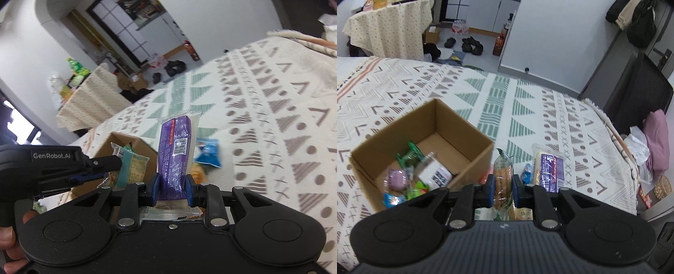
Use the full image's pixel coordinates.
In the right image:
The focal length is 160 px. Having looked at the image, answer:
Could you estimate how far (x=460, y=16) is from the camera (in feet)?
7.221

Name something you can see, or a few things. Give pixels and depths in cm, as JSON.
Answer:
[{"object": "biscuit pack", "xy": [503, 177], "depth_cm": 14.0}, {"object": "cardboard box", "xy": [454, 135], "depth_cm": 29.3}]

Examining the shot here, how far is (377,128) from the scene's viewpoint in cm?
29.2

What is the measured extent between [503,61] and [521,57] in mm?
183

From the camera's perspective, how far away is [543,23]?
102.8cm

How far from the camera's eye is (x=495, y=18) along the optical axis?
1.899m

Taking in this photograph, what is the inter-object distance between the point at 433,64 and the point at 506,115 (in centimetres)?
36.9

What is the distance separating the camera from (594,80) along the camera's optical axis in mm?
1296

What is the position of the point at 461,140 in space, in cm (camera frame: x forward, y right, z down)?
(28.8, -7.9, 0.0)

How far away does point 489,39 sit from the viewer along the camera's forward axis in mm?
1993

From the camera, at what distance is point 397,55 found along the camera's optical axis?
2.004 feet

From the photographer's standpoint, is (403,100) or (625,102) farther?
(625,102)

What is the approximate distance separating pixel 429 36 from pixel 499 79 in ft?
5.424

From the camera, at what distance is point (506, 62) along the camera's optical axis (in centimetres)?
140.0

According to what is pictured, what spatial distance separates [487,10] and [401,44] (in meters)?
1.964

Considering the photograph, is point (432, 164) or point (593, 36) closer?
point (432, 164)

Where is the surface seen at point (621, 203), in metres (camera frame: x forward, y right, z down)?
(0.309, 0.317, 0.171)

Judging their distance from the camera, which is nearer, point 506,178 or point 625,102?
point 506,178
